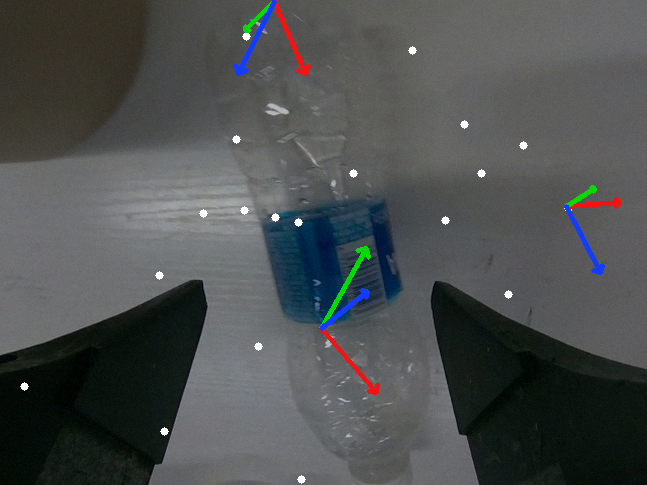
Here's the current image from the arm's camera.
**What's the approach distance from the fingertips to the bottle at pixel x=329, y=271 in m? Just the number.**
0.009

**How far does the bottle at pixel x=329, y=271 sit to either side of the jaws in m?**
0.004 to the right

